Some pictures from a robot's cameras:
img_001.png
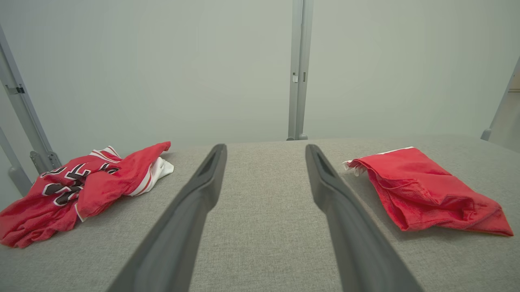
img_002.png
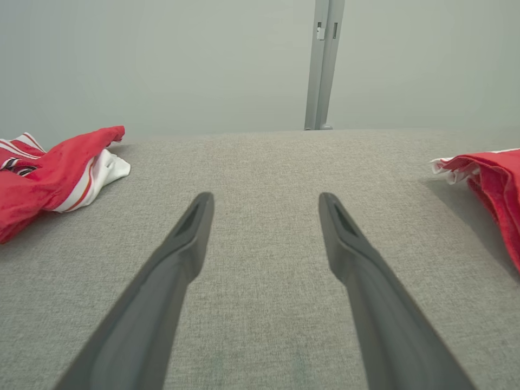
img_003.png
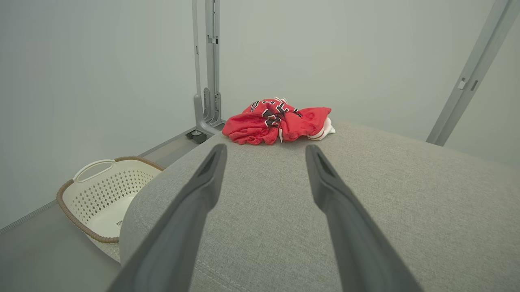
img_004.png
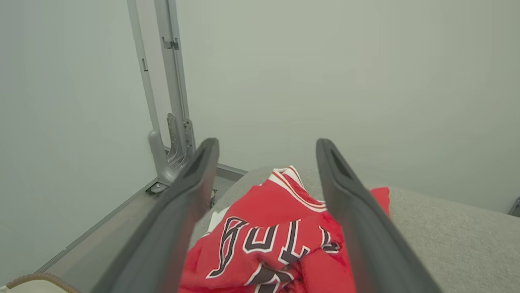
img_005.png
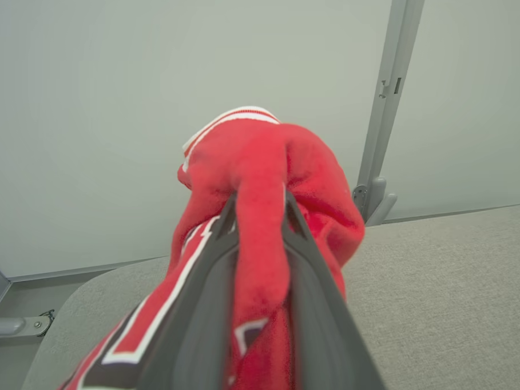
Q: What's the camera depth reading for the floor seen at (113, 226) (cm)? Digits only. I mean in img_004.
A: 73.6
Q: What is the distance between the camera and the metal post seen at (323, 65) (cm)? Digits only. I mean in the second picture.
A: 67.2
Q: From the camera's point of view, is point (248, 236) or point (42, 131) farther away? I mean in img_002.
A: point (42, 131)
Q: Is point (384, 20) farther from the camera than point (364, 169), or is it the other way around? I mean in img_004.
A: point (364, 169)
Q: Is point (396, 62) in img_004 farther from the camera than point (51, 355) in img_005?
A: yes
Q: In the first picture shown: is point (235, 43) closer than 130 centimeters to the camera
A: yes
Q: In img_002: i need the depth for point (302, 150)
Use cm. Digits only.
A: 36.4
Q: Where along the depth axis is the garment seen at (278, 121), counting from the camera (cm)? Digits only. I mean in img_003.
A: 41.7
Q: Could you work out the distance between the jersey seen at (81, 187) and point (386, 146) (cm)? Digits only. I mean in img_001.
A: 61.1
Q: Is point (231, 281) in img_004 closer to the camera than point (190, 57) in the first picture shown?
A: yes
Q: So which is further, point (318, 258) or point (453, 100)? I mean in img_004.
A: point (453, 100)
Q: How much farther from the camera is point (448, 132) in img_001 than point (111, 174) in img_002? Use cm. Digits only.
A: 60.7
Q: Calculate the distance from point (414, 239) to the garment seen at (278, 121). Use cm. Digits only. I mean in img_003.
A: 28.6
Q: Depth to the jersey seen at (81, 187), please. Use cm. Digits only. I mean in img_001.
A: 29.6
